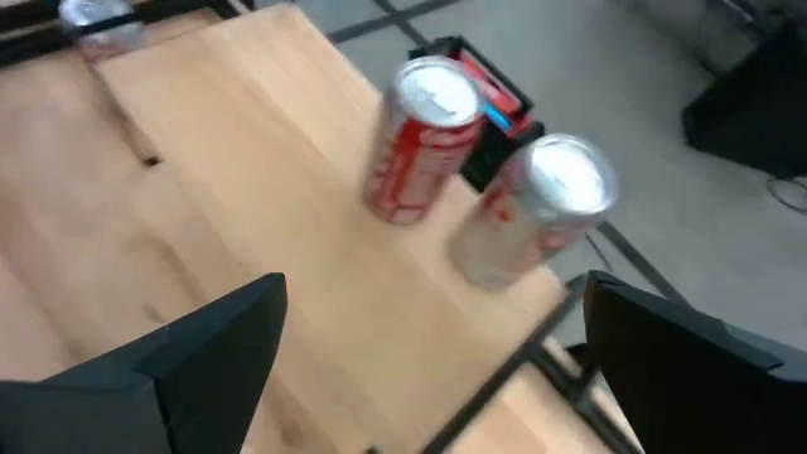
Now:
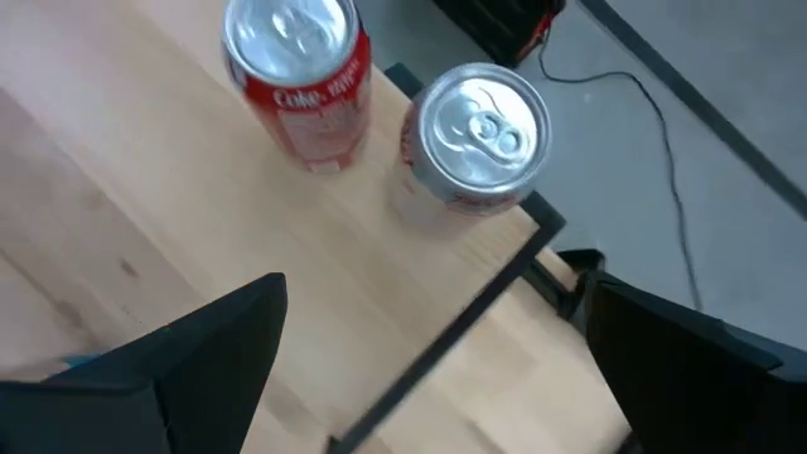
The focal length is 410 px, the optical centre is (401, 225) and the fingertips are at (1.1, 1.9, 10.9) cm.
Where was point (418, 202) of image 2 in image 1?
[501, 236]
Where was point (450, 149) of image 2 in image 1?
[550, 182]
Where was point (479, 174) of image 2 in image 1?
[571, 202]
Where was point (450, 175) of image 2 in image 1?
[552, 199]
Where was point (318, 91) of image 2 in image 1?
[454, 134]
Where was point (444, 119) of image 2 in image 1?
[544, 162]
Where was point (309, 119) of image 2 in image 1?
[438, 157]
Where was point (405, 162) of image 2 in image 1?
[508, 195]
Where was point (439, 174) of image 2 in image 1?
[544, 197]
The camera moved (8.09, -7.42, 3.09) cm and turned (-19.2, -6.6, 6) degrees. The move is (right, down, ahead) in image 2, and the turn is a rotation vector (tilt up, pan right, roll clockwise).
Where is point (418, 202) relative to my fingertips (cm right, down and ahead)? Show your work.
Match in image 1: (501, 236)
Lens distortion: small
With the camera's turn undone = (501, 236) rotated by (19.2, 6.6, -6) degrees = (553, 78)
Shift in x = 553 − 418 = 135 px
Pixels from centre = 553 − 401 = 152 px
Depth = (focal length × move right − pixels from centre × move ahead) ÷ shift = (410 × 8.09 − 152 × 3.09) ÷ 135 = (3316.9 − 469.68) ÷ 135 = 2847.22 ÷ 135 = 21.1 cm
Right of the camera = (x − centre x) × depth ÷ focal length = (418 − 401) × 21.1 ÷ 410 = 0.9 cm
Down from the camera = (y − centre y) × depth ÷ focal length = (202 − 225) × 21.1 ÷ 410 = -1.2 cm
From the fingertips = (right, down, depth) − fingertips = (0.9, -1.2, 21.1) − (1.1, 1.9, 10.9) = (-0.2, -3.1, 10.2) cm
Between the fingers? no
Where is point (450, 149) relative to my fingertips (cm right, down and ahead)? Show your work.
Match in image 1: (550, 182)
Lens distortion: small
With the camera's turn undone = (550, 182) rotated by (19.2, 6.6, -6) degrees = (612, 4)
Shift in x = 612 − 450 = 162 px
Pixels from centre = 612 − 401 = 211 px
Depth = (focal length × move right − pixels from centre × move ahead) ÷ shift = (410 × 8.09 − 211 × 3.09) ÷ 162 = (3316.9 − 651.99) ÷ 162 = 2664.91 ÷ 162 = 16.5 cm
Right of the camera = (x − centre x) × depth ÷ focal length = (450 − 401) × 16.5 ÷ 410 = 2.0 cm
Down from the camera = (y − centre y) × depth ÷ focal length = (149 − 225) × 16.5 ÷ 410 = -3.1 cm
From the fingertips = (right, down, depth) − fingertips = (2.0, -3.1, 16.5) − (1.1, 1.9, 10.9) = (0.9, -5.0, 5.6) cm
Between the fingers? no
